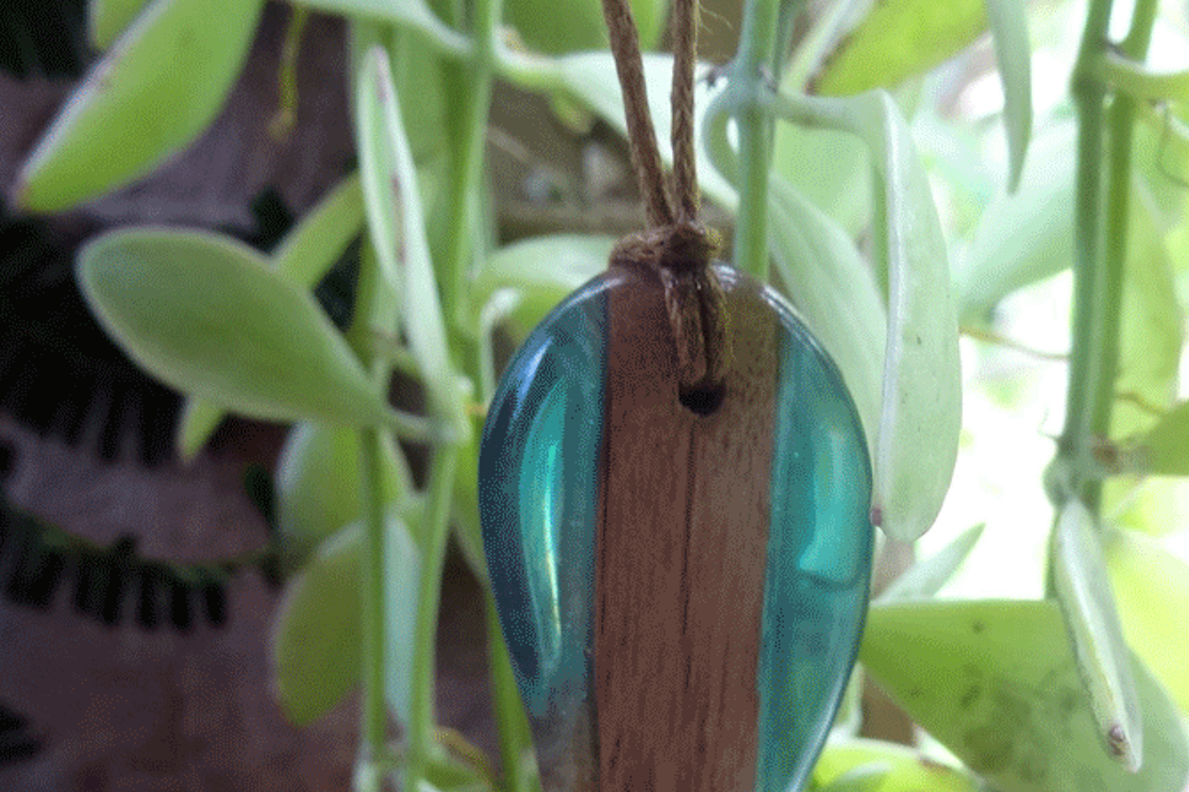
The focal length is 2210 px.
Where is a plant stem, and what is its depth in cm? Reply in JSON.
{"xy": [756, 110], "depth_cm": 15.5}
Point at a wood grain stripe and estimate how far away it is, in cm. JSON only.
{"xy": [678, 633], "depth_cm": 15.0}
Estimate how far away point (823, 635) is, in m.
0.152
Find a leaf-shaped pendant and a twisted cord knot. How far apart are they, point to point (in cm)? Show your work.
Leaf-shaped pendant: pixel (667, 607), depth ≈ 15.0 cm
Twisted cord knot: pixel (685, 301), depth ≈ 14.4 cm
Gap in the image plane ≈ 2.0 cm
Depth gap = 15.0 - 14.4 = 0.6 cm
Total distance = sqrt(gap in the image plane^2 + depth gap^2) = sqrt(2.0^2 + 0.6^2) = 2.1 cm
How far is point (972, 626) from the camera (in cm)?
16.5
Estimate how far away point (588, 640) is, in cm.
15.0
